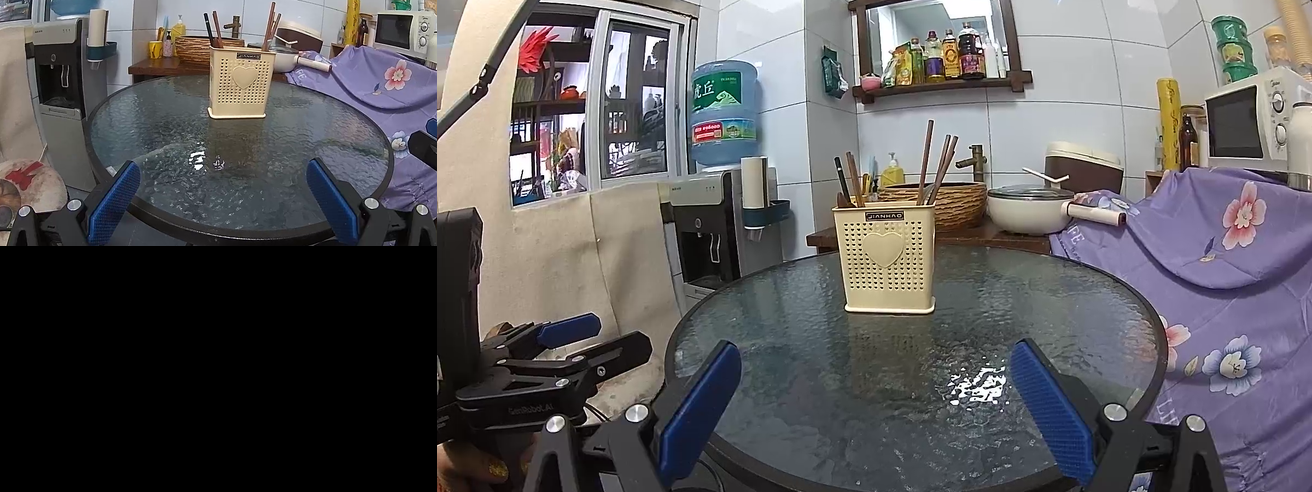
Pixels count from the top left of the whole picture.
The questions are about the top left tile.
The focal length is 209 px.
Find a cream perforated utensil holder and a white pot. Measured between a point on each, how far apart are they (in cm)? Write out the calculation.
Cream perforated utensil holder: pixel (240, 82), depth ~ 44.8 cm
White pot: pixel (287, 63), depth ~ 99.3 cm
Gap in the image plane ~ 31.7 cm
Depth gap = 99.3 - 44.8 = 54.5 cm
Total distance = sqrt(gap in the image plane**2 + depth gap**2) = sqrt(31.7**2 + 54.5**2) = 63.0 cm
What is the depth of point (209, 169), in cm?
29.6
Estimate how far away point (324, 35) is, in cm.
138.0
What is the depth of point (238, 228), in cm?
19.7
